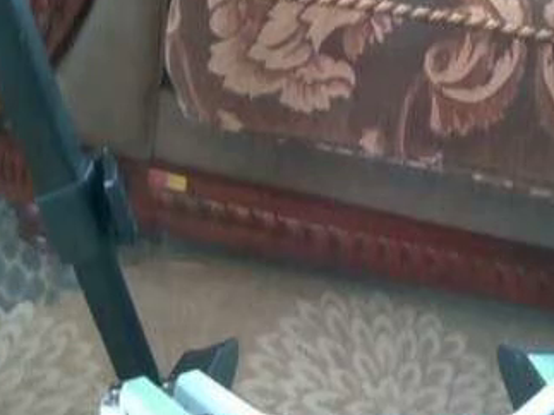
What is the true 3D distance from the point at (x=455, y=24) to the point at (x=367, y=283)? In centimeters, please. 44.1 centimeters or so.
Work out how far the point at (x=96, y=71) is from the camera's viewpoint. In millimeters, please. Looks like 815 millimeters.
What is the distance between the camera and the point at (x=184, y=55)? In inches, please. Roughly 28.8 inches.
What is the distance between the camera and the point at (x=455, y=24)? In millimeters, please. It's about 696 millimeters away.
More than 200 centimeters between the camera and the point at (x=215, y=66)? No
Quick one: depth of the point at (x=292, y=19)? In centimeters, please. Roughly 70.2 centimeters from the viewpoint.
